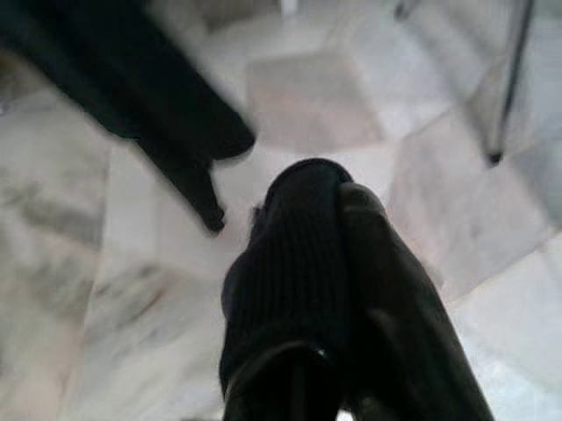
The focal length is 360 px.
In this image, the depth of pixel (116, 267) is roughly 71.2 cm.
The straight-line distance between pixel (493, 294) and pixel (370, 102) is 44.4 cm.
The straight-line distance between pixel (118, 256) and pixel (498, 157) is 76.9 cm.
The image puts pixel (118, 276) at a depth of 70.4 cm.
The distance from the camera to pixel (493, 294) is 62.4 cm.
